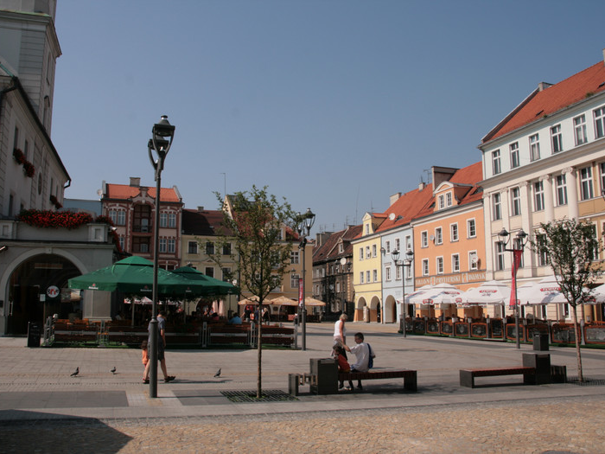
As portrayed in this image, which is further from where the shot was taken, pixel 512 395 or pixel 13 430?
pixel 512 395

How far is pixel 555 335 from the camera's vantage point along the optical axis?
88.7ft

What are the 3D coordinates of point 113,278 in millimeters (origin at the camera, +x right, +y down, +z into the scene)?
(-7363, 2022, 20699)

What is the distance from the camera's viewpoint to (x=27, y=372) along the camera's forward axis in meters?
14.0

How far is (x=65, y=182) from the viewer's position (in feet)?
152

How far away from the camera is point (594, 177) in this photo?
33.7 metres

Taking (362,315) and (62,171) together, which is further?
(362,315)

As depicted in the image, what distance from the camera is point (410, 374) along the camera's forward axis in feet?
40.4

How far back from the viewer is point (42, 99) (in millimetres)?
33833

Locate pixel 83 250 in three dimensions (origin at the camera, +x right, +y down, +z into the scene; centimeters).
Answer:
(-1042, 111, 2522)

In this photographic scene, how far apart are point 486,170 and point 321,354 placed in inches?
1115

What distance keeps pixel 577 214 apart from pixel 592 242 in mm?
21942

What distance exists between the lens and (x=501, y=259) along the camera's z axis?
4172 cm

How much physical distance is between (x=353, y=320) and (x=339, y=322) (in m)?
55.7

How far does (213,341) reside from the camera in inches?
886

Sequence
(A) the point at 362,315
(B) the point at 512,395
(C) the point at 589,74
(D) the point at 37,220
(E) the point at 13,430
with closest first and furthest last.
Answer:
(E) the point at 13,430
(B) the point at 512,395
(D) the point at 37,220
(C) the point at 589,74
(A) the point at 362,315

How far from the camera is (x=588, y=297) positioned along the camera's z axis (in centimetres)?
1657

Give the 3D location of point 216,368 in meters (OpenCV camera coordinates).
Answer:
(-2.61, 4.30, 16.17)

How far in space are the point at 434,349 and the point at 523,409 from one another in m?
14.6

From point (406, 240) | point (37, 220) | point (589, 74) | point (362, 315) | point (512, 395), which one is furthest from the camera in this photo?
point (362, 315)

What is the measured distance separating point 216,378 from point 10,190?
1879 centimetres

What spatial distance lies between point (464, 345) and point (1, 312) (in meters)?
22.0

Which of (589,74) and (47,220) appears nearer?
(47,220)
